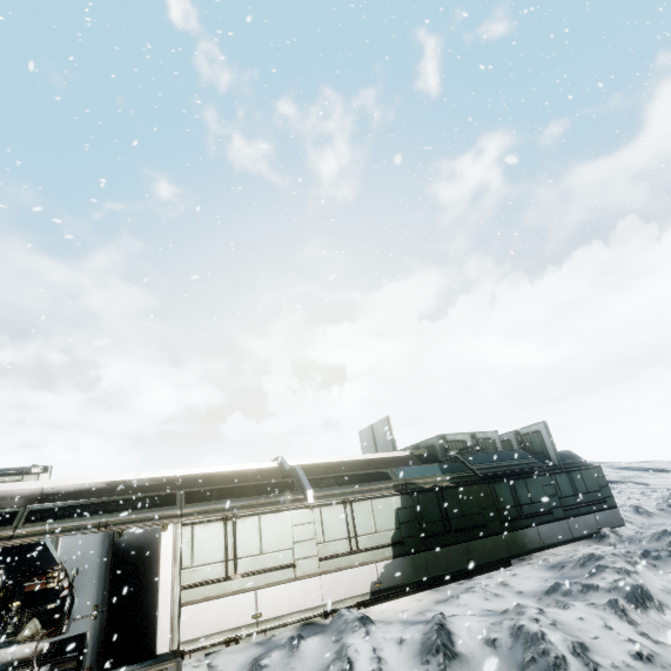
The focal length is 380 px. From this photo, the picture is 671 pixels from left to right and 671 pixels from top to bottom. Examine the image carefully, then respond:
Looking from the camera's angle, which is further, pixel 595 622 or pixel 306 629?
pixel 306 629

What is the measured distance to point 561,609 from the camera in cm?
798

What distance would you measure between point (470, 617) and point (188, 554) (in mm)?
6845

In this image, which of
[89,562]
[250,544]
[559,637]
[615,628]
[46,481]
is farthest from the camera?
[46,481]

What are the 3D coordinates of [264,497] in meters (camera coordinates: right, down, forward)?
(-2.14, 5.01, 11.25)

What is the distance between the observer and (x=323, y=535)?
1082 centimetres

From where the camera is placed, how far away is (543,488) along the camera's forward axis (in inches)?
595

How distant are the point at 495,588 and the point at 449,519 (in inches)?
91.9

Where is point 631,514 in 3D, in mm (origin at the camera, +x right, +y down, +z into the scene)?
(15059, 9214, 18700)

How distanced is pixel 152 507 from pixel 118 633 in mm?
6334

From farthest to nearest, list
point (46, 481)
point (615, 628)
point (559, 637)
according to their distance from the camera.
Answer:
point (46, 481) → point (615, 628) → point (559, 637)

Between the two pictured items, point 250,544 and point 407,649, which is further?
point 250,544

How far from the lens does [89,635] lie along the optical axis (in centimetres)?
781

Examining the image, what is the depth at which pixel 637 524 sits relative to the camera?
17.3 m

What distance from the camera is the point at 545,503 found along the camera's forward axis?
1480 cm

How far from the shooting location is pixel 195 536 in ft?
31.3

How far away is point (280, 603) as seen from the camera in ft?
31.5

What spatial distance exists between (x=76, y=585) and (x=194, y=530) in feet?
8.38

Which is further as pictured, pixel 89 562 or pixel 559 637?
pixel 89 562

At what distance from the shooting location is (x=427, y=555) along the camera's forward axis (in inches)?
465

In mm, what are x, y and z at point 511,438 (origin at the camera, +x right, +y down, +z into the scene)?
(9005, 5417, 18952)

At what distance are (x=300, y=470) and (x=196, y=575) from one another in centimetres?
422

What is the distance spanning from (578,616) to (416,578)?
15.8 feet
